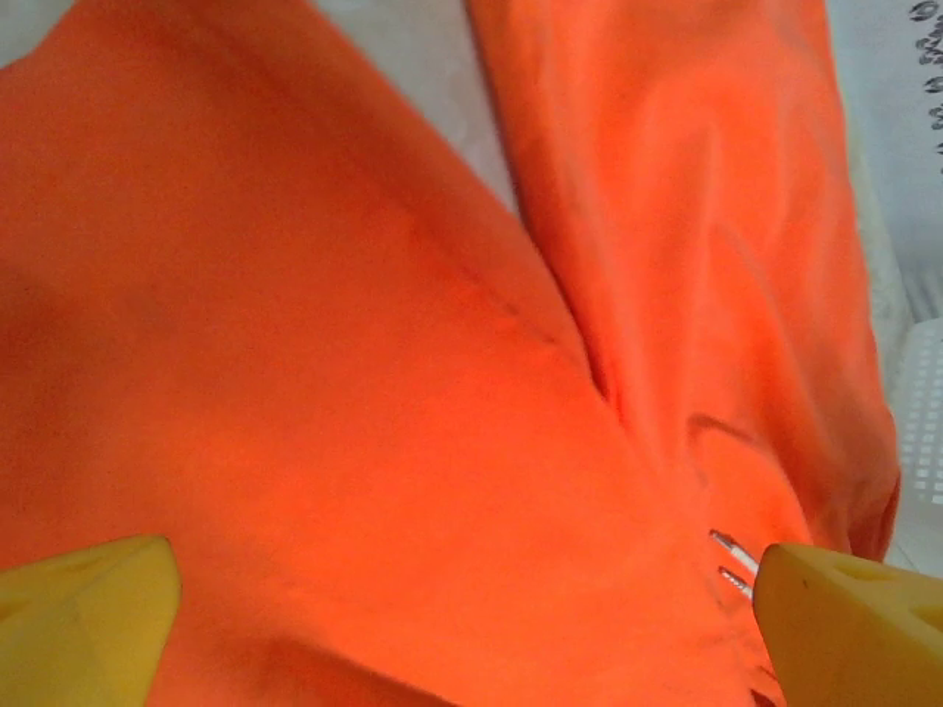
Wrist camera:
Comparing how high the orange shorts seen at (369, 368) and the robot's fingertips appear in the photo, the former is higher.
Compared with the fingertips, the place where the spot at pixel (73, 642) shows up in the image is lower.
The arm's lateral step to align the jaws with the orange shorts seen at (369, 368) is 2.8cm left.
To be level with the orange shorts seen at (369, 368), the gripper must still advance 8.1cm.
